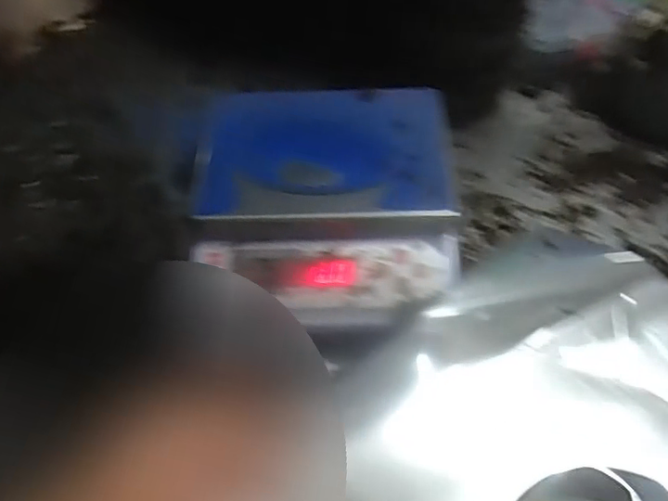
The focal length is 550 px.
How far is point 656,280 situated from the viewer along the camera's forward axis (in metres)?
0.614

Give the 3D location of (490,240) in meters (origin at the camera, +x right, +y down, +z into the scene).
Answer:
(0.191, -0.012, 0.668)

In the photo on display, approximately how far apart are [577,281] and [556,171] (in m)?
0.199

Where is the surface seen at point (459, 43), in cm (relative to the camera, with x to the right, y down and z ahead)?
(16.6, -27.3, 72.0)

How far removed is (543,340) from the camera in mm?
553

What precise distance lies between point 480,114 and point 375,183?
11.52 inches

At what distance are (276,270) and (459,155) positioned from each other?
334 mm

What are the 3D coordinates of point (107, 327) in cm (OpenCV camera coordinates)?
(-18.3, 6.2, 44.1)

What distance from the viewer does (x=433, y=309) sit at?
55.5 centimetres

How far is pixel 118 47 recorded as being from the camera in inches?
40.19

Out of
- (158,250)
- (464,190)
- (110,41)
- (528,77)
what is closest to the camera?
(158,250)

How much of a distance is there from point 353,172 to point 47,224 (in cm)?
31.3

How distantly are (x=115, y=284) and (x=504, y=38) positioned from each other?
596mm

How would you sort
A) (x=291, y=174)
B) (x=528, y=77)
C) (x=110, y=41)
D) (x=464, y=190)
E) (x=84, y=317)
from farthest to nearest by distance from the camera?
(x=110, y=41) > (x=528, y=77) > (x=464, y=190) > (x=291, y=174) > (x=84, y=317)

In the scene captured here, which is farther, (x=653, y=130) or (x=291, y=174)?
(x=653, y=130)

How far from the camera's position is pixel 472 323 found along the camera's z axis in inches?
21.88

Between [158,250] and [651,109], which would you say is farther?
[651,109]

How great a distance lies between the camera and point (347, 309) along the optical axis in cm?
56.1

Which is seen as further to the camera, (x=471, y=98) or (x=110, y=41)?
(x=110, y=41)

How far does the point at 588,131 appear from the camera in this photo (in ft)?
2.527

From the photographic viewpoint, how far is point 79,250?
16.54 inches

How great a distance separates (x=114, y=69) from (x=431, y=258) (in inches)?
30.63

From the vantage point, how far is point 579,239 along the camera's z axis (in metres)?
0.656
